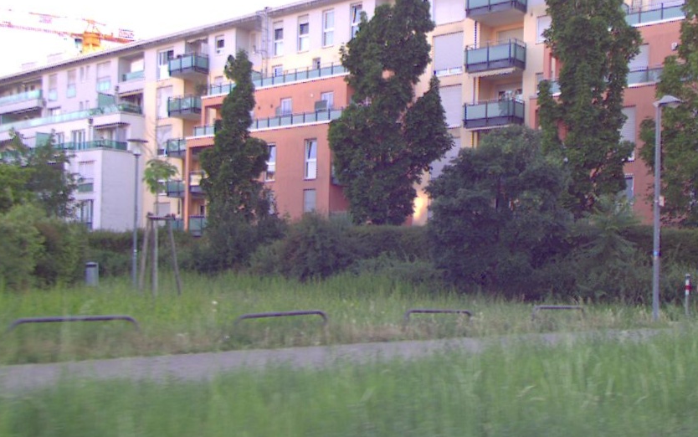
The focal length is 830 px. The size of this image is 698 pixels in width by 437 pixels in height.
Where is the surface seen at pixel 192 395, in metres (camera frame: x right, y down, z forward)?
(-1.12, 1.23, 6.02)

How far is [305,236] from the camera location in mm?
28879

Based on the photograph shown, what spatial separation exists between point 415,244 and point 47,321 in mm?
20911

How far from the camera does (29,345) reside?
923cm

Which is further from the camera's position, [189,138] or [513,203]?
[189,138]

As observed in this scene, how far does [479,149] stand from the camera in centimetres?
2279

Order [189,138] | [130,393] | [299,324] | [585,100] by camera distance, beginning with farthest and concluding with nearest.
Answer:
[189,138], [585,100], [299,324], [130,393]

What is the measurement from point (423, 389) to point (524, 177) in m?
16.6

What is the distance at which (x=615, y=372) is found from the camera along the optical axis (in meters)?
7.13

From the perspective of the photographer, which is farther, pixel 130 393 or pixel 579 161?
pixel 579 161

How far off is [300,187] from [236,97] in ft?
22.2

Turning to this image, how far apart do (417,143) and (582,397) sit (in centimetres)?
2950

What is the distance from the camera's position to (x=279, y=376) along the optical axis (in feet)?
21.2

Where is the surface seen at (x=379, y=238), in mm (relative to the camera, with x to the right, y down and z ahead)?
(1169, 731, 31325)

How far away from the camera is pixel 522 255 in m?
22.1

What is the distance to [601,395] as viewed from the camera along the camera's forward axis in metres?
6.40

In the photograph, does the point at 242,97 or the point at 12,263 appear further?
the point at 242,97

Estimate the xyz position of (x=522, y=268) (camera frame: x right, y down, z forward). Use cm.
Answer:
(471, 131, 2223)

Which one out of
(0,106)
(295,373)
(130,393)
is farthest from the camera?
(0,106)

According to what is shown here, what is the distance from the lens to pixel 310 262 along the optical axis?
28.6 m

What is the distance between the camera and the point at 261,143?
146 ft

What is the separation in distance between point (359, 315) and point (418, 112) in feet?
75.4

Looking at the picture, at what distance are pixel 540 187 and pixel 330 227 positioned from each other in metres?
9.94
